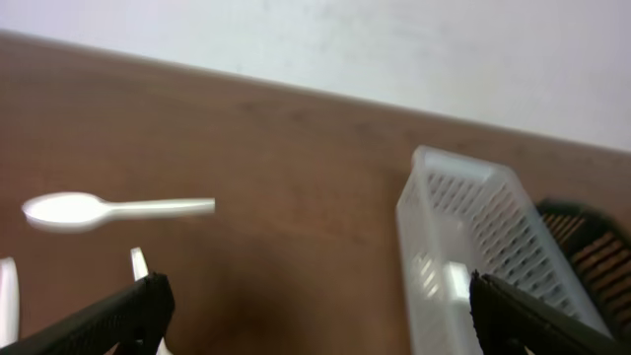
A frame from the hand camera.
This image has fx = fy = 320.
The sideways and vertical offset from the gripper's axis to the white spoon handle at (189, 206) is 14.2 cm to the left and 11.2 cm down.
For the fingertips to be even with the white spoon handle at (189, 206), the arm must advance 23.1 cm.
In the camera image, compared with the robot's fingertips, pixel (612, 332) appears lower.
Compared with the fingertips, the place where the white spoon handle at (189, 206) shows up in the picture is higher.
